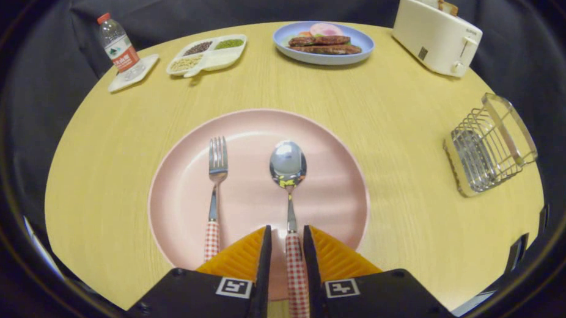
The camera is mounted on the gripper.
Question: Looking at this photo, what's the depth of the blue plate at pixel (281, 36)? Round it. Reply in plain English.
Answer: 0.35m, roughly.

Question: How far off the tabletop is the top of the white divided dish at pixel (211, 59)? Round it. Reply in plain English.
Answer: Its top is 0.02m up.

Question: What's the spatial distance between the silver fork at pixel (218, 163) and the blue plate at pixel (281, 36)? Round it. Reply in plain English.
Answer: Looks like 0.32m.

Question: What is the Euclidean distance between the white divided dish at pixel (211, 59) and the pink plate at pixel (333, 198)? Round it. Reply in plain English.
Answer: That's roughly 0.33m.

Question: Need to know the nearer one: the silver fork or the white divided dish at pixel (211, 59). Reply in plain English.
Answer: It's the silver fork.

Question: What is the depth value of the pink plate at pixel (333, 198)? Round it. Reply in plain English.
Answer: Looks like 0.17m.

